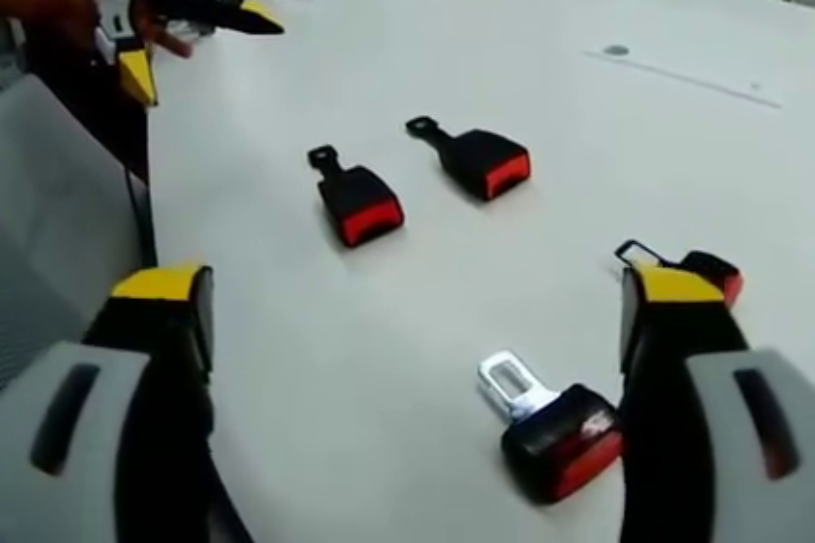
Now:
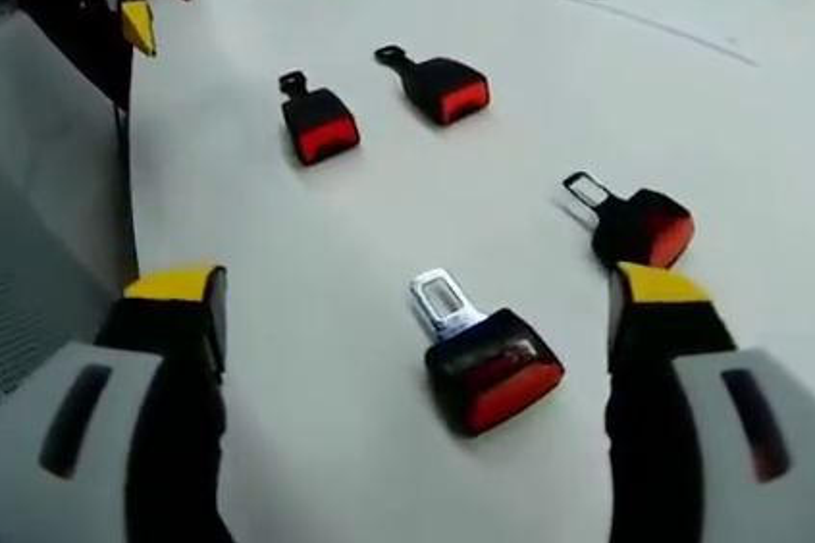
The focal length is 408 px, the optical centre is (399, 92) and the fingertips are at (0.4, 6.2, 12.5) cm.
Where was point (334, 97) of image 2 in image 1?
[373, 175]
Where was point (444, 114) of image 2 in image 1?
[488, 190]
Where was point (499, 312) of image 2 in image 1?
[572, 388]
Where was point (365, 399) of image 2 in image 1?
[440, 482]
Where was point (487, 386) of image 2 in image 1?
[568, 460]
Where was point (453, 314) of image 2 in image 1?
[524, 395]
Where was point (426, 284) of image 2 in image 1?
[493, 367]
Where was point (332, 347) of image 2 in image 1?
[400, 435]
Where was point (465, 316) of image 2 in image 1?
[536, 396]
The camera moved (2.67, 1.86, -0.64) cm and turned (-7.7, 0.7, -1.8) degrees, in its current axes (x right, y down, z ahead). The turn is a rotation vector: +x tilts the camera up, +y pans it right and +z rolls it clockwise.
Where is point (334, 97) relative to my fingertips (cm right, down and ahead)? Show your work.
Same point in image 1: (373, 175)
Lens distortion: small
Without the rotation = (373, 175) rotated by (7.7, -0.7, 1.8) degrees = (367, 118)
Shift in x = 367 − 334 = 33 px
Pixels from centre = 367 − 399 = -32 px
Depth = (focal length × move right − pixels from centre × move ahead) / shift = (408 × 2.67 − (-32) × (-0.64)) / 33 = (1089.36 − 20.48) / 33 = 1068.88 / 33 = 32.4 cm
Right of the camera = (x − centre x) × depth / focal length = (334 − 399) × 32.4 / 408 = -5.2 cm
Down from the camera = (y − centre y) × depth / focal length = (97 − 92) × 32.4 / 408 = 0.4 cm
From the fingertips = (right, down, depth) − fingertips = (-5.2, 0.4, 32.4) − (0.4, 6.2, 12.5) = (-5.6, -5.8, 19.9) cm
Between the fingers? no
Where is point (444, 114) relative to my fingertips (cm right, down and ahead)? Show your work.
Same point in image 1: (488, 190)
Lens distortion: too large to triangulate
Estimated depth ≈ 30.9 cm
Right of the camera = (x − centre x) × depth / focal length = (444 − 399) × 30.9 / 408 = 3.4 cm
Down from the camera = (y − centre y) × depth / focal length = (114 − 92) × 30.9 / 408 = 1.7 cm
From the fingertips = (right, down, depth) − fingertips = (3.4, 1.7, 30.9) − (0.4, 6.2, 12.5) = (3.0, -4.5, 18.4) cm
Between the fingers? no
